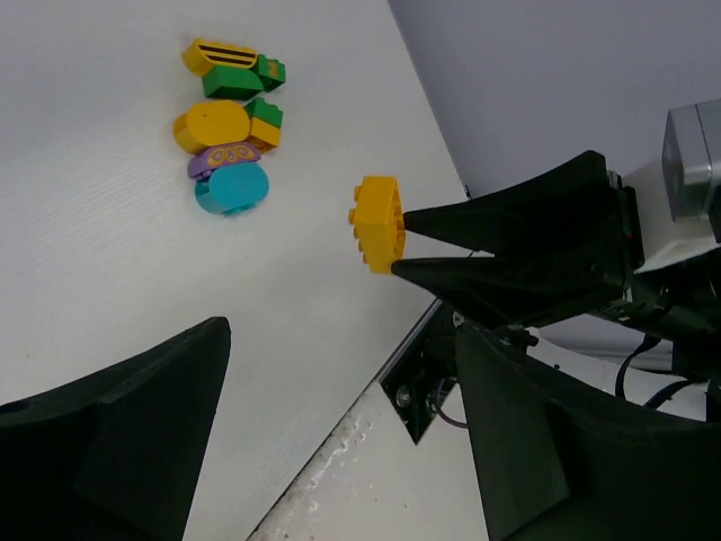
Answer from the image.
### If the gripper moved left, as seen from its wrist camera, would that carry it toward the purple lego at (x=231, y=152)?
yes

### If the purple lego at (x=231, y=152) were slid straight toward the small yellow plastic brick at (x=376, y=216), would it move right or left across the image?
right

